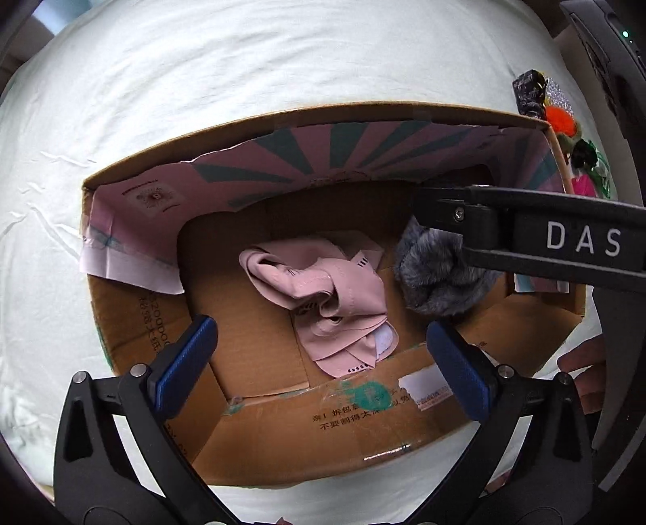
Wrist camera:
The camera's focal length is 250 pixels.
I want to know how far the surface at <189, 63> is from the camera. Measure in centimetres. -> About 17.1 cm
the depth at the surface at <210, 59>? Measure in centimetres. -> About 17.4 cm
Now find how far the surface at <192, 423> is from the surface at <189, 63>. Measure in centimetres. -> About 31.0 cm
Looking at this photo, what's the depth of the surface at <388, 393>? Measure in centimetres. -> About 13.6 cm
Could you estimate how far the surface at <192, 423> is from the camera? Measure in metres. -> About 0.110 m
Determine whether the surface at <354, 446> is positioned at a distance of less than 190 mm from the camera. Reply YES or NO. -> YES
